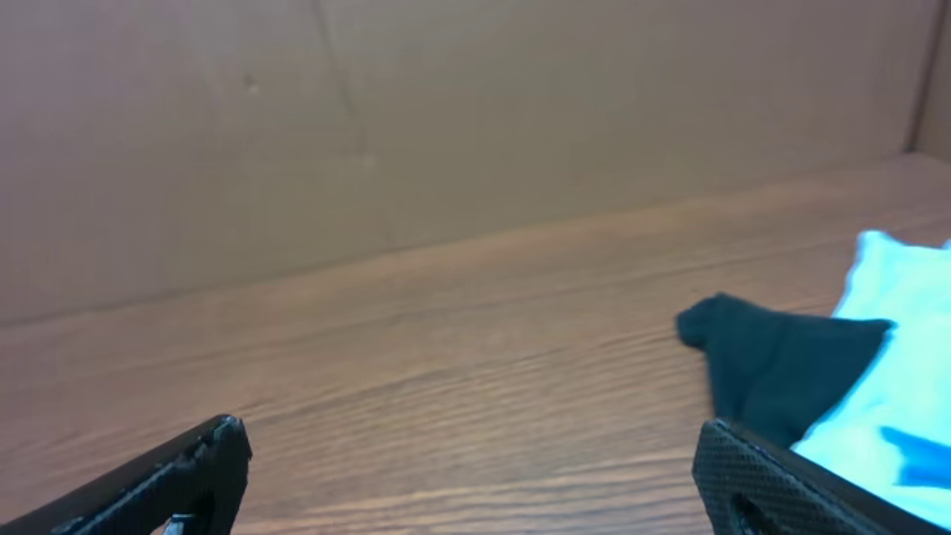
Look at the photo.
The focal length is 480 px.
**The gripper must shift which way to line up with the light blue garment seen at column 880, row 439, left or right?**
right

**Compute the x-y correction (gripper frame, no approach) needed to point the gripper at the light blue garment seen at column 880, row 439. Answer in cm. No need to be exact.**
right 20 cm, then down 10 cm

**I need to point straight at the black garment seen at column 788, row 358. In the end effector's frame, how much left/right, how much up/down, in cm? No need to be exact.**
right 21 cm, then down 11 cm

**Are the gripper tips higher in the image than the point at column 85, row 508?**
yes

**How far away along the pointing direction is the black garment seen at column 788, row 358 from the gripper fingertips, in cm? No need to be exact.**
19 cm

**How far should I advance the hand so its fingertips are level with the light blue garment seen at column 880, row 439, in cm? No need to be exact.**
10 cm

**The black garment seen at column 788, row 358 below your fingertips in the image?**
no

